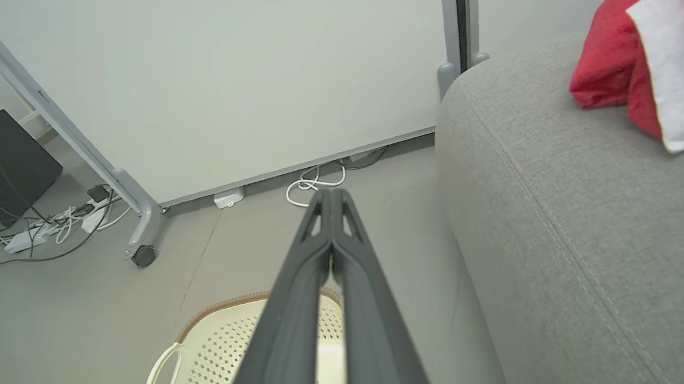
relative depth the basket at (x=220, y=349) wrt the clothing at (x=610, y=56) (cm): 28.8
est. distance the seat at (x=585, y=239) to the basket at (x=220, y=349) (cm): 54.9
viewer distance to the seat at (x=585, y=239) (cm): 20.4
foreground pick, point (x=616, y=240) vs point (x=120, y=239): point (x=616, y=240)
est. distance the clothing at (x=610, y=56) to point (x=591, y=69) (cm): 1.6
